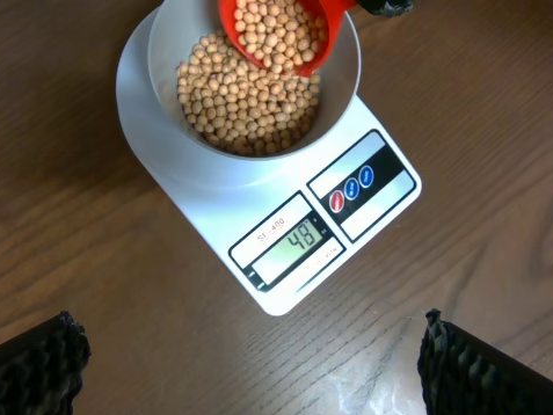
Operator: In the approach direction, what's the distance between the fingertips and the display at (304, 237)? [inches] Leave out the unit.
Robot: 6.3
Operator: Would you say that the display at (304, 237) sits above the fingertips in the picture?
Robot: Yes.
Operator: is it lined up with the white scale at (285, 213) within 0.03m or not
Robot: No.
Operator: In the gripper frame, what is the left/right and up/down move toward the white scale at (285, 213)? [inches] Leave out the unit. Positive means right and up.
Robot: 0.8, -1.8
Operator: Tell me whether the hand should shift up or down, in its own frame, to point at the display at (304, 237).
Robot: down
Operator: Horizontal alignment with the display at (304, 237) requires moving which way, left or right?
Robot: right
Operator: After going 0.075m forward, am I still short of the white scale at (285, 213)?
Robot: Yes.
